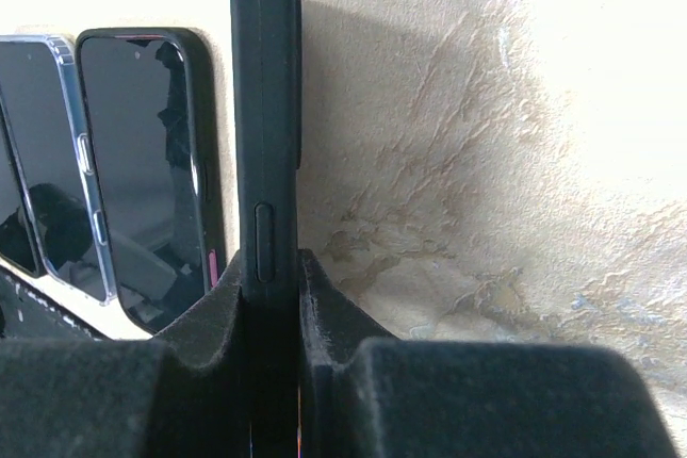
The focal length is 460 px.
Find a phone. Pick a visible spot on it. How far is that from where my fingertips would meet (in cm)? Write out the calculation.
Where the fingertips would meet: at (276, 257), depth ≈ 15.0 cm
Phone: at (32, 61), depth ≈ 22.7 cm
Forward = object depth − fingertip depth = 22.7 − 15.0 = 7.7 cm
Right of the fingertips ≈ -12.2 cm
Down from the fingertips ≈ -8.9 cm
Total distance = √(forward² + right² + down²) = √(7.7² + (-12.2)² + (-8.9)²) = 17.0 cm
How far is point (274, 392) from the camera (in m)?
0.099
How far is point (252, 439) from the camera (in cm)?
9.9
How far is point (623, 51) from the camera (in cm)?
10.0
